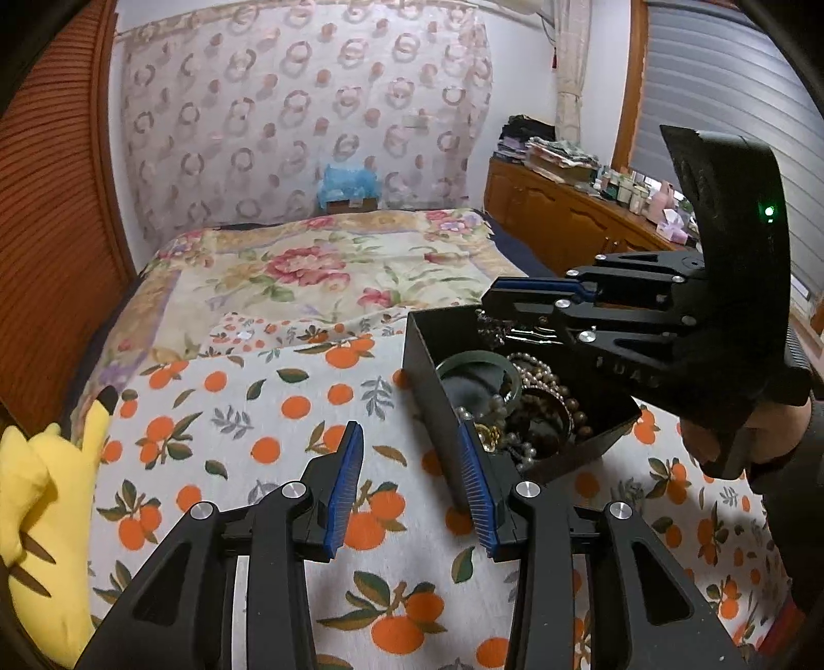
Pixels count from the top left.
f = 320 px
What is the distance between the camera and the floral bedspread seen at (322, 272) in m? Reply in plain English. I'd say 0.91 meters.
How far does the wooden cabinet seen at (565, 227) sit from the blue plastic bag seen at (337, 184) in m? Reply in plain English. 1.34 meters or so.
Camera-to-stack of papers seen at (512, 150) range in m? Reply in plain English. About 1.74 meters.
